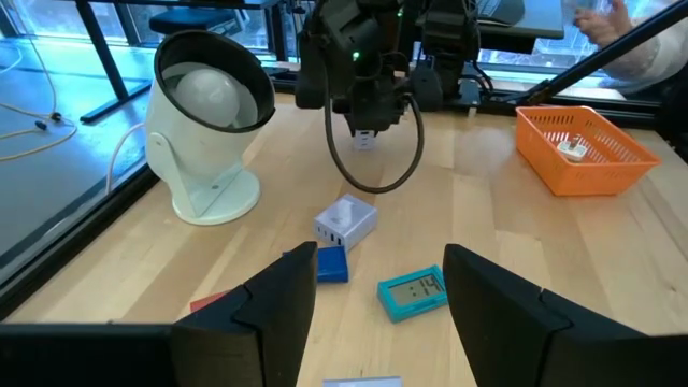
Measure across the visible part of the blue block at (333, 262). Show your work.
True span ≈ 3.6 cm
Edges: (333, 246), (333, 282)
Apparent span = 282 - 246 = 36 px
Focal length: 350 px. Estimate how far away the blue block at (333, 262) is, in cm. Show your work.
Depth = focal length * true span / apparent span = 350 * 3.6 / 36 = 35.0 cm
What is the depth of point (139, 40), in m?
3.467
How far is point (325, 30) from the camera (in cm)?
30.8
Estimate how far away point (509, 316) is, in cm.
7.0
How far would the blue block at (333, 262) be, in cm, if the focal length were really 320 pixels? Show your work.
Depth = focal length * true span / apparent span = 320 * 3.6 / 36 = 32.0 cm
